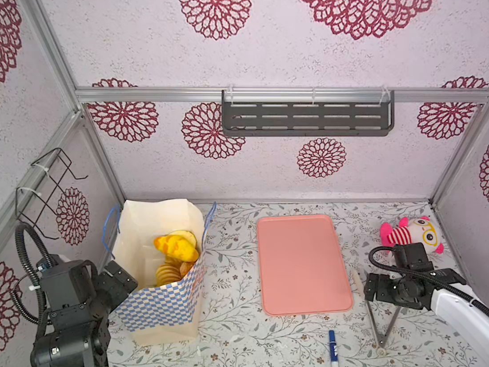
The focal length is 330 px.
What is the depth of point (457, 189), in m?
1.182
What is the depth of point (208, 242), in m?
1.128
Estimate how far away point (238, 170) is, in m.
1.174
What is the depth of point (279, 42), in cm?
85.9
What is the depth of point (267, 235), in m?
1.146
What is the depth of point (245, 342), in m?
0.903
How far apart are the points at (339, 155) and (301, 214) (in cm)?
24.3
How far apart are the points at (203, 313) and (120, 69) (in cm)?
71.6
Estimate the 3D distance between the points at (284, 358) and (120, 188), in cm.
84.1
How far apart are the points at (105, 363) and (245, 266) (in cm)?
62.8
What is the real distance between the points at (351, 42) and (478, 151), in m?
0.545
